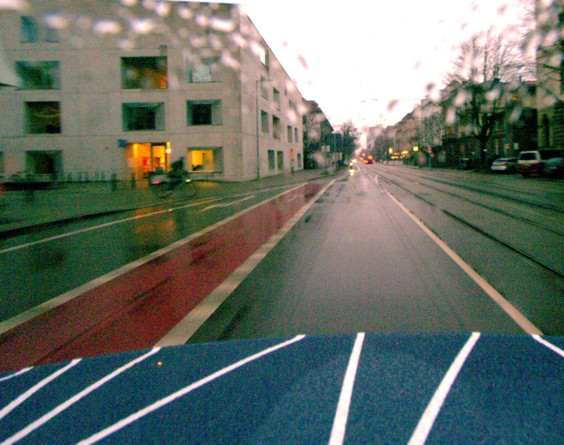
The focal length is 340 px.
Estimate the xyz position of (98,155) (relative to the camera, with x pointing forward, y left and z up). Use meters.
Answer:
(29.40, 13.42, 5.38)

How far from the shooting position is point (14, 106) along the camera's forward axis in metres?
30.1

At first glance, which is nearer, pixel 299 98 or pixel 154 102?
pixel 154 102

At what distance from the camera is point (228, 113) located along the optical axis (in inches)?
1048

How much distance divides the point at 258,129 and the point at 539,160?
22.9m

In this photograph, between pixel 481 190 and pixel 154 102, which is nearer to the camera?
pixel 481 190

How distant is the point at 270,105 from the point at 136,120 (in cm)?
1162

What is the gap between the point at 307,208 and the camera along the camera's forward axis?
11924 mm

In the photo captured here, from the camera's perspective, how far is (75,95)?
2893cm

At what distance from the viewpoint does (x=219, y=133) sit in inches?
1064

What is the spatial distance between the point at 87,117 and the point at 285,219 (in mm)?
25205

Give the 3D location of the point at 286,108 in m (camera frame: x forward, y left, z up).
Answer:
(41.37, -0.70, 13.90)

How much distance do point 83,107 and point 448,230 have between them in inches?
1171

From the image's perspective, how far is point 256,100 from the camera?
29.7 meters

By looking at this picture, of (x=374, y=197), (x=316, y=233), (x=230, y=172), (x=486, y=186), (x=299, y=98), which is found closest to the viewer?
(x=316, y=233)

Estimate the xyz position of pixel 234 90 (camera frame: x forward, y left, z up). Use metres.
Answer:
(26.18, 3.43, 10.01)

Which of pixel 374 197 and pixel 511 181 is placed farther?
pixel 511 181

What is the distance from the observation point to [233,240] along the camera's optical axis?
8038mm

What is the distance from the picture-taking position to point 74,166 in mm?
29955

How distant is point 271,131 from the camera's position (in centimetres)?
3471

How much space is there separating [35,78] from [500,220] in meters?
36.6

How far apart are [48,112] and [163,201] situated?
71.6 ft

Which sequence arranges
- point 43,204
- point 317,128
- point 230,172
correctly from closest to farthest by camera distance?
point 43,204 < point 230,172 < point 317,128
